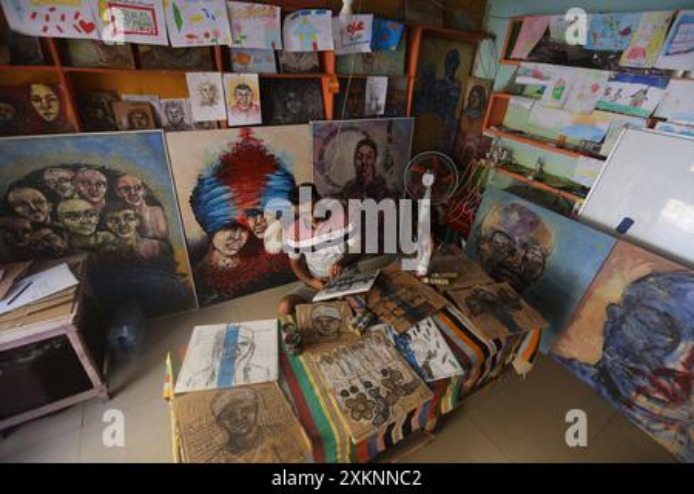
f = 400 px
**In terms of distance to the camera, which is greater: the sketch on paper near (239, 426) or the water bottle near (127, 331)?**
water bottle

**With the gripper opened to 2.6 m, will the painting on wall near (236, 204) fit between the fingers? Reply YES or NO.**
YES

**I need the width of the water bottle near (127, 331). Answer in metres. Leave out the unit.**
0.2

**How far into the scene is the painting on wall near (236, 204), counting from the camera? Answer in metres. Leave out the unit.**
2.4

